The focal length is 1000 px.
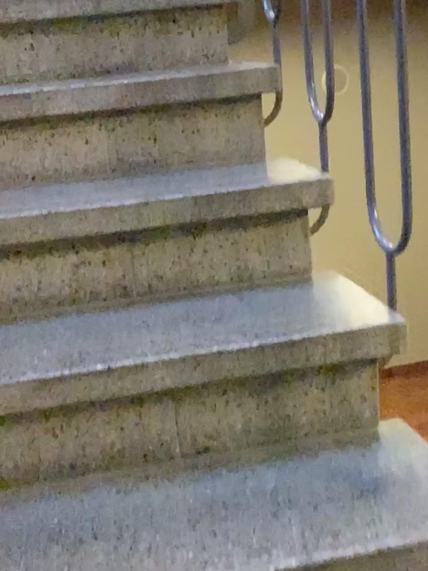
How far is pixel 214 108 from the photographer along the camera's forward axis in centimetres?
189

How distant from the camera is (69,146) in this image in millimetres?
1890

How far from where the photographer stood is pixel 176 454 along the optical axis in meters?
1.40

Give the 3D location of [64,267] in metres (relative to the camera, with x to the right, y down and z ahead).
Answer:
(-0.24, -0.03, 1.61)

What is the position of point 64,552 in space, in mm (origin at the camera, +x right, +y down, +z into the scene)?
(-177, 317, 1176)

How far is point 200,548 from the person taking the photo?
1.15 meters

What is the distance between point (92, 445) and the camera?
1.38 m

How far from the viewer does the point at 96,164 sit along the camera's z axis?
6.17ft

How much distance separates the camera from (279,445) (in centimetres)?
143

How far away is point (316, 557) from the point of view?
112cm

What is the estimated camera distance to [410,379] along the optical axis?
1.51 meters

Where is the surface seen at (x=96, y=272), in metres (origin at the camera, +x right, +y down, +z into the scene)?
(-0.19, -0.02, 1.62)

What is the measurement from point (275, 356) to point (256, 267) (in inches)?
13.1
